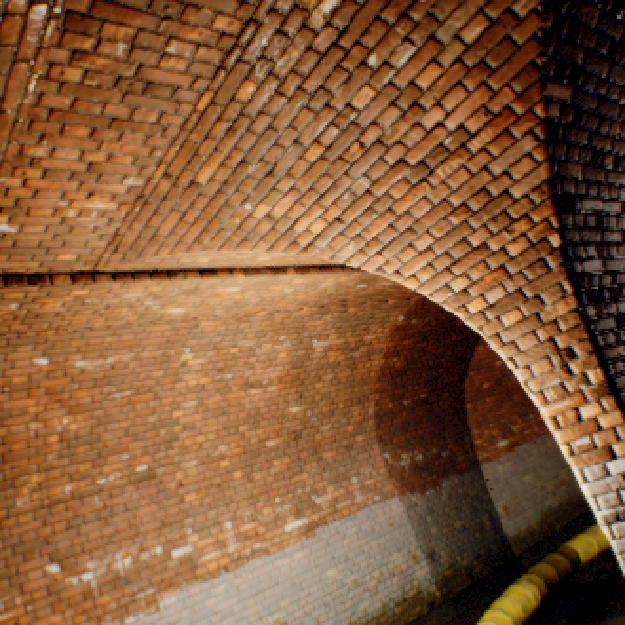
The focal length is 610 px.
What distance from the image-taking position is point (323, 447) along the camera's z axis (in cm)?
841

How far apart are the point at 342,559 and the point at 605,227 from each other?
571 centimetres

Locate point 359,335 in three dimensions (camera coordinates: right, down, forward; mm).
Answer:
(653, 348, 8407)

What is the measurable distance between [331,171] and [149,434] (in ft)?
13.2

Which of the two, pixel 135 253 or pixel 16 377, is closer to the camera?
pixel 135 253

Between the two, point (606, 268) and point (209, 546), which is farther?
point (209, 546)

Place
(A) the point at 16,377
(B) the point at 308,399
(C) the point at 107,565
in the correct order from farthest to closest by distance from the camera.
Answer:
(B) the point at 308,399 > (C) the point at 107,565 > (A) the point at 16,377

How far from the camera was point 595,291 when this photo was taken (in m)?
3.83

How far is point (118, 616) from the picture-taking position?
19.7 feet

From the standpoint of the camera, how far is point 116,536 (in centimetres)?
630

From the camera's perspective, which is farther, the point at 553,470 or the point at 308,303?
the point at 553,470

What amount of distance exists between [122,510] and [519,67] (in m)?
5.61

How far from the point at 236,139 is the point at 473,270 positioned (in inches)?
66.9

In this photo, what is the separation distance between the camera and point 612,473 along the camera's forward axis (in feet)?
12.0

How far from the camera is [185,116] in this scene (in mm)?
3457

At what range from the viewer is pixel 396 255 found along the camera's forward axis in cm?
420

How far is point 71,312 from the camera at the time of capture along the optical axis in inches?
192

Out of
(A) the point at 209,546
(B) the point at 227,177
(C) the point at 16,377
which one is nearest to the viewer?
(B) the point at 227,177

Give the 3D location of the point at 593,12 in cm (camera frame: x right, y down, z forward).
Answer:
(143, -151, 326)

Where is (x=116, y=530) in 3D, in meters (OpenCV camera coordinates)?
(-2.10, 2.36, 6.32)

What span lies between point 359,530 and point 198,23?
7.04 metres

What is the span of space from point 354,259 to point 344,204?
1.49ft

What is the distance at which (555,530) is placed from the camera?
1083 cm
